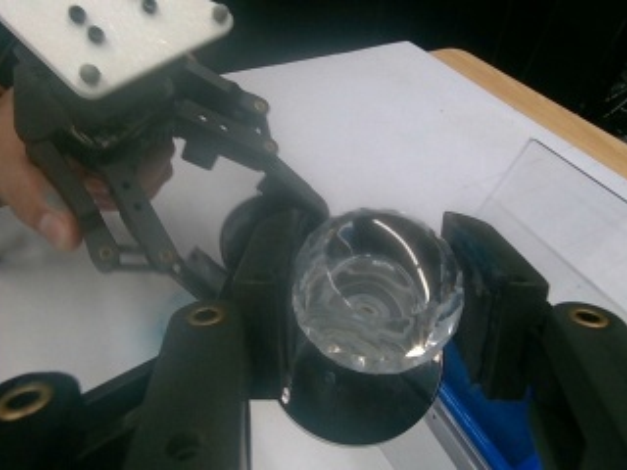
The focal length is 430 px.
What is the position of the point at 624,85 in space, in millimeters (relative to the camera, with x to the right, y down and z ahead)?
(1180, -570, 1545)

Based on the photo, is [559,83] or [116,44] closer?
[116,44]

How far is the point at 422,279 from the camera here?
89 mm

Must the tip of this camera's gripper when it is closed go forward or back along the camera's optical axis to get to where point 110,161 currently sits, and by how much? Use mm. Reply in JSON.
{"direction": "forward", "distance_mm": 68}

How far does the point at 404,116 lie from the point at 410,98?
0.041 meters

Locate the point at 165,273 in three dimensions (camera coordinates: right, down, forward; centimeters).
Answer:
(-6.2, 1.6, 18.2)

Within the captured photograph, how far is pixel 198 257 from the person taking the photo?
0.186 metres

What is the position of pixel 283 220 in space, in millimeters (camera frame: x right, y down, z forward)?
(-7, -4, 105)

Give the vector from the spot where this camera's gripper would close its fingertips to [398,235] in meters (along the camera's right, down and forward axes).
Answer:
(0.004, -0.008, -0.019)

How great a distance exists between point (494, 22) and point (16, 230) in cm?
140.9

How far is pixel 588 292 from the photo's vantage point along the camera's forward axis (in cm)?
27.7

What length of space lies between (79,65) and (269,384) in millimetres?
112

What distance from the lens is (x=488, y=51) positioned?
134.8cm

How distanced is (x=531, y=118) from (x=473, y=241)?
0.468m

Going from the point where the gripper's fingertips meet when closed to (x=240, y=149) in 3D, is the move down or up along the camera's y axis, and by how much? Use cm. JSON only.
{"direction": "up", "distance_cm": 5.0}

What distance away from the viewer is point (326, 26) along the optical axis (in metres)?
1.198

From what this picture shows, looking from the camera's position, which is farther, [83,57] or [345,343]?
[83,57]

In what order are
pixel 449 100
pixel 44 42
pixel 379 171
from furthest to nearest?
pixel 449 100 → pixel 379 171 → pixel 44 42

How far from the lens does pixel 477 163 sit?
0.386 metres

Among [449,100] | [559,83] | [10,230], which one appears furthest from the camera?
[559,83]

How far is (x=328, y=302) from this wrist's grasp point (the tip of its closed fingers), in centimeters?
2.6

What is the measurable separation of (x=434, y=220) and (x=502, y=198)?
0.228ft

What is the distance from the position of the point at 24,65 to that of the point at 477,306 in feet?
0.611

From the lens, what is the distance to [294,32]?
1151 mm

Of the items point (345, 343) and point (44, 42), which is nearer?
point (345, 343)

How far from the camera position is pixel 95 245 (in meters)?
0.171

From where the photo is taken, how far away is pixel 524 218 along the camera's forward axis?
259mm
